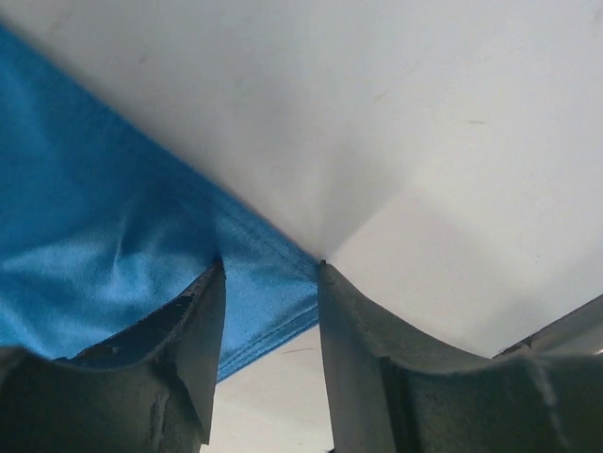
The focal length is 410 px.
From this vantage point, how far off is point (277, 177), in centimetres? Roughly is fine. -> 13 centimetres
Roughly how far is point (265, 42) from point (544, 378) in the actual scene, in centimetres? Roughly is fine. -> 9 centimetres
What depth does the camera see point (512, 255) at, in centimetres? Roughly is fine. -> 15 centimetres
How far does point (322, 188) sit from point (524, 133), in centimetres? Roughly is fine. -> 6 centimetres
At what distance from the camera does point (265, 42) appear, in centimetres? Roughly is fine. -> 10 centimetres
